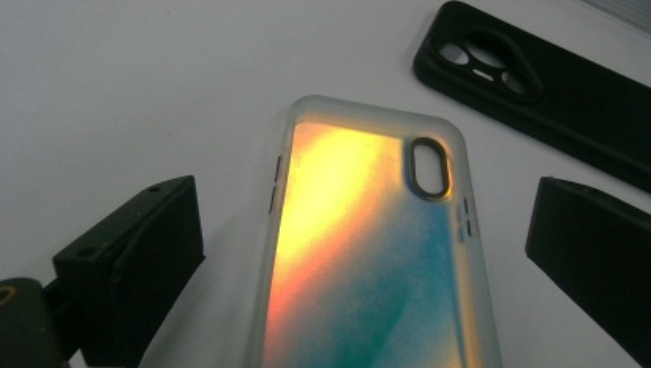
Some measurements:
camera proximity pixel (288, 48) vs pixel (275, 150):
Pixel (275, 150).
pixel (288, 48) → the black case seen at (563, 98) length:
14.1 cm.
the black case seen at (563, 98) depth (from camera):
17.3 cm.
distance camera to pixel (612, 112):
17.5 cm.
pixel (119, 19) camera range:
15.6 cm.
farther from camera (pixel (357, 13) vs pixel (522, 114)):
Pixel (357, 13).
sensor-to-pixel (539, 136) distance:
16.5 cm.
